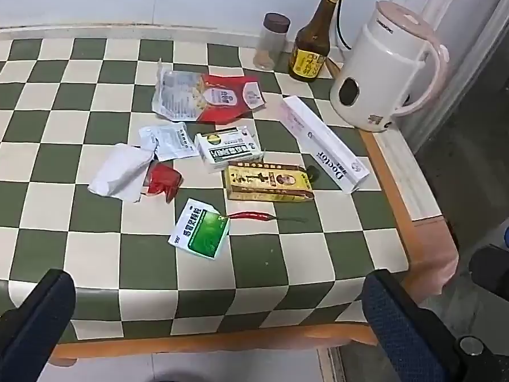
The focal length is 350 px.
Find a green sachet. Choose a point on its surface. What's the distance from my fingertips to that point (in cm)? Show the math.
Where the fingertips would meet: at (219, 262), depth ≈ 13.1 cm
Green sachet: at (200, 231), depth ≈ 48.0 cm
Forward = object depth − fingertip depth = 48.0 − 13.1 = 34.9 cm
Right of the fingertips ≈ -2.7 cm
Down from the fingertips ≈ 4.8 cm
Straight-line distance = √(forward² + right² + down²) = √(34.9² + (-2.7)² + 4.8²) = 35.3 cm
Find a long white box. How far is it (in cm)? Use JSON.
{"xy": [325, 144], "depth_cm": 57.9}
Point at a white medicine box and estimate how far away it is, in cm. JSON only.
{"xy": [229, 151], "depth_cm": 55.8}
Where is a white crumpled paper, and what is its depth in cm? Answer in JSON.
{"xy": [121, 174], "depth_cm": 50.1}
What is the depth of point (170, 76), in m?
0.673
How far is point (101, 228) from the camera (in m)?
0.453
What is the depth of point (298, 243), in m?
0.500
